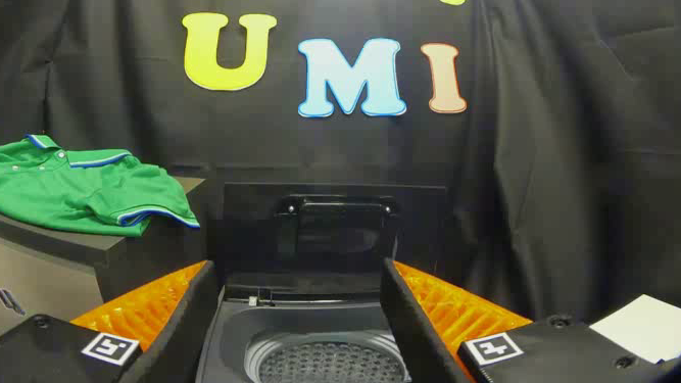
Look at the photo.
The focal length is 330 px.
Q: 13 centimeters: is the green polo shirt near (63, 186) farther than that from the camera? Write 1 for yes and 0 for no.
A: 1
Q: 70 centimeters: is the spot at (209, 149) farther than that from the camera? Write 1 for yes and 0 for no.
A: 1
Q: 200 centimeters: is the spot at (87, 92) farther than that from the camera? Write 1 for yes and 0 for no.
A: 0
Q: 30 centimeters: is the spot at (35, 102) farther than that from the camera? Write 1 for yes and 0 for no.
A: 1
Q: 90 centimeters: is the spot at (492, 15) farther than that from the camera? Write 1 for yes and 0 for no.
A: 1
Q: 200 centimeters: is the spot at (532, 77) farther than that from the camera? Write 1 for yes and 0 for no.
A: 0
